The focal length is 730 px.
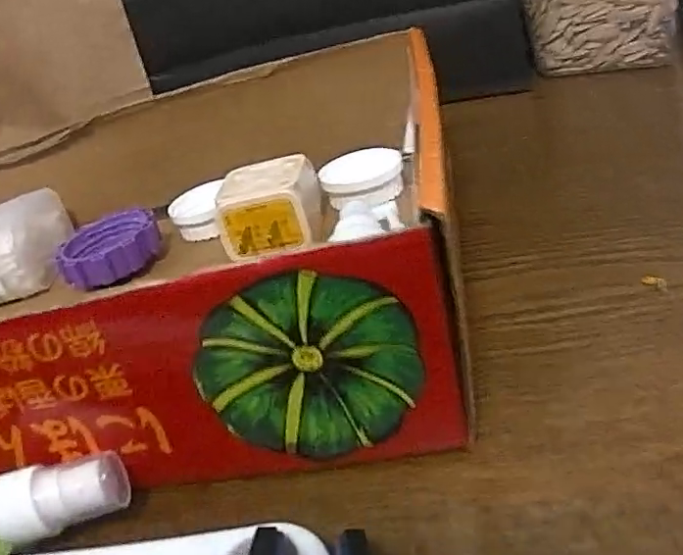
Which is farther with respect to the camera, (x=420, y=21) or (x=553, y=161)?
(x=420, y=21)

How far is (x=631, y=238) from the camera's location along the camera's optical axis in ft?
0.90

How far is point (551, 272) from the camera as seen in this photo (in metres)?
0.27

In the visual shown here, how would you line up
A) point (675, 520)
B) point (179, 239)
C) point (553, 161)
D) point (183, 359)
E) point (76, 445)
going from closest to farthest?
point (675, 520) → point (183, 359) → point (76, 445) → point (553, 161) → point (179, 239)

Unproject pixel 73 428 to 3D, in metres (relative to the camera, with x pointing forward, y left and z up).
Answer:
(0.201, 0.079, -0.043)

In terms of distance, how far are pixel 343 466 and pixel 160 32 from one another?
0.38 meters

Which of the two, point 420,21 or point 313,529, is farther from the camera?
point 420,21

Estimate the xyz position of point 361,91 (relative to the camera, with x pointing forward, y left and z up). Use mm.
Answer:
(375, -11, 98)

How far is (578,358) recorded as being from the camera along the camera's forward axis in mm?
220

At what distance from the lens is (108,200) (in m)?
0.42

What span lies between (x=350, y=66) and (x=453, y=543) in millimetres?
266

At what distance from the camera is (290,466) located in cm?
20.2

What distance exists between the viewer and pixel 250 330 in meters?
0.18

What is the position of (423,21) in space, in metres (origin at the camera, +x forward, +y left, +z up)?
(0.449, -0.053, 0.166)

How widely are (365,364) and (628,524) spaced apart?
7.7 cm

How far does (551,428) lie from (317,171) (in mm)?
204

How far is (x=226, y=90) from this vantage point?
1.250ft

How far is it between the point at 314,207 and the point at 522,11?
0.23 meters

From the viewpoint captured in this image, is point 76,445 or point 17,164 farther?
point 17,164

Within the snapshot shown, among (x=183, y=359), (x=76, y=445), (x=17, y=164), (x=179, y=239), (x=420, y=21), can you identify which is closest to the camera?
(x=183, y=359)

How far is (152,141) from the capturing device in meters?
0.40

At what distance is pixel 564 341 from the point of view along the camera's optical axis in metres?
0.23

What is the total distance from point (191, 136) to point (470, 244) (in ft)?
0.59
